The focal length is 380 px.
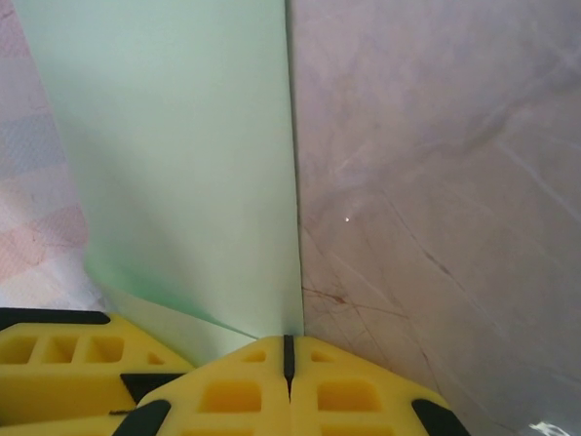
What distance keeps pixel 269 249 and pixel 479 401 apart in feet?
0.16

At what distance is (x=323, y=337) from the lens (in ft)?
0.29

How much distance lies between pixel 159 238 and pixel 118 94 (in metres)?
0.04

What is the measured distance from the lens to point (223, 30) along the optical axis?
0.07m

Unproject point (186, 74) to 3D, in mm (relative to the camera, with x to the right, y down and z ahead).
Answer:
(-22, -30, 79)

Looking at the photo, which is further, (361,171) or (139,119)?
(139,119)

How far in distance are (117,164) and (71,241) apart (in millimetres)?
67

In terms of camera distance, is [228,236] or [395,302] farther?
[228,236]

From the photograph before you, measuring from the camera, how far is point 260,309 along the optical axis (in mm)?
97

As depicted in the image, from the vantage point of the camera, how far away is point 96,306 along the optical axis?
170 mm

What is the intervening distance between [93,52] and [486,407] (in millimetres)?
116

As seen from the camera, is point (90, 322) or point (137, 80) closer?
point (137, 80)

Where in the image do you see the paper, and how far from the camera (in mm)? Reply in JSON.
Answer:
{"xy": [192, 144], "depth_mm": 86}

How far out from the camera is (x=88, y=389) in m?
0.11

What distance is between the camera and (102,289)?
0.477ft

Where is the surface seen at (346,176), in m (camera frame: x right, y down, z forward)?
(0.010, -0.007, 0.066)

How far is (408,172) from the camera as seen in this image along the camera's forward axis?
6.0 cm

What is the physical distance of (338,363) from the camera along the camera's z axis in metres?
0.08
